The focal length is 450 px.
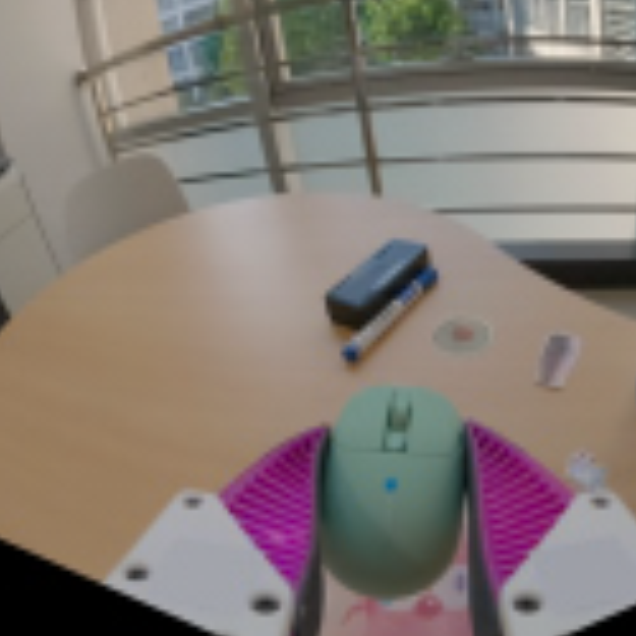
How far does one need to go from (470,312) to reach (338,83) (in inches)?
54.20

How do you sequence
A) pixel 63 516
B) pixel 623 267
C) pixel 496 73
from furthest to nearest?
pixel 623 267
pixel 496 73
pixel 63 516

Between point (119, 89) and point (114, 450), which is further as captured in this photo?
point (119, 89)

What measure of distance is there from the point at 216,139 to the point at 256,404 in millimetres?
1719

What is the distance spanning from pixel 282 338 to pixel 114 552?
0.268 m

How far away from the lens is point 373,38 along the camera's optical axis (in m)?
1.311

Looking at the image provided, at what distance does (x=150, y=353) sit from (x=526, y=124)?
1.416 m

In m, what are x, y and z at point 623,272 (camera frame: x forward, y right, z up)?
(1.399, 1.147, 0.147)

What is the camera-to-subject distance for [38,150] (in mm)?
1550

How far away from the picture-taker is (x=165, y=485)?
1.080 ft

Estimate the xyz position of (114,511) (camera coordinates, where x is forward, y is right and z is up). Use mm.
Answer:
(314, -174, -163)

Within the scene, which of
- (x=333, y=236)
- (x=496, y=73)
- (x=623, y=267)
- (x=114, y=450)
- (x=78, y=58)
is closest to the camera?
(x=114, y=450)

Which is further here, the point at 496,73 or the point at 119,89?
the point at 119,89

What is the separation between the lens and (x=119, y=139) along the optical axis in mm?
1980

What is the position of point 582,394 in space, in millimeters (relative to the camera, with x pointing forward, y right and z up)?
(299, 201, -65)

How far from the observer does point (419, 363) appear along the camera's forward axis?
1.229 feet

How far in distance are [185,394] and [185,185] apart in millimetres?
1830

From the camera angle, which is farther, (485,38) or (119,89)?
(119,89)

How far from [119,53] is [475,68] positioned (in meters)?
1.635

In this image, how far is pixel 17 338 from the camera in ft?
1.912

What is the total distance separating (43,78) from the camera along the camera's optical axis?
4.862 ft

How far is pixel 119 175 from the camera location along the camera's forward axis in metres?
1.120

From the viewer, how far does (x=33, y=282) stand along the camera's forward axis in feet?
4.088
